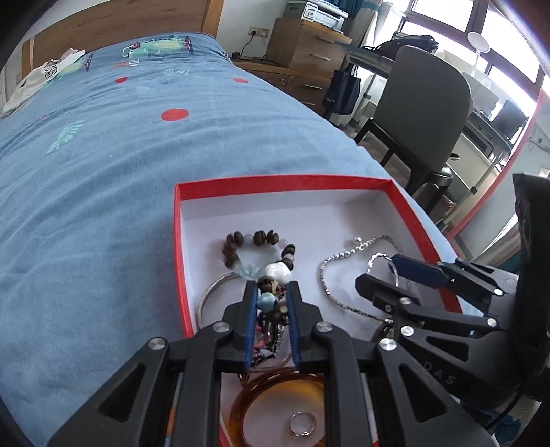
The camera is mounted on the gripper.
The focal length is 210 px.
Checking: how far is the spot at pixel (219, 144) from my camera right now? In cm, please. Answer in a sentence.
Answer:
In this image, the depth of the spot at pixel (219, 144) is roughly 22.1 centimeters.
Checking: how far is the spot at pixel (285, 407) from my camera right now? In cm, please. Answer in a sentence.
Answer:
In this image, the depth of the spot at pixel (285, 407) is roughly 9.5 centimeters.
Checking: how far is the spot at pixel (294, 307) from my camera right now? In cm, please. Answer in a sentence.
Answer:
In this image, the depth of the spot at pixel (294, 307) is roughly 9.2 centimeters.
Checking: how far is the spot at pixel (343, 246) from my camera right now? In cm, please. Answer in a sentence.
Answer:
In this image, the depth of the spot at pixel (343, 246) is roughly 17.4 centimeters.
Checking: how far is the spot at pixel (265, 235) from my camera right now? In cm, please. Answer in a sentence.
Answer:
In this image, the depth of the spot at pixel (265, 235) is roughly 15.7 centimeters.
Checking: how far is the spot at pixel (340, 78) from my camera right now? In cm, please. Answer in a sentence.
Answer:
In this image, the depth of the spot at pixel (340, 78) is roughly 109.9 centimeters.
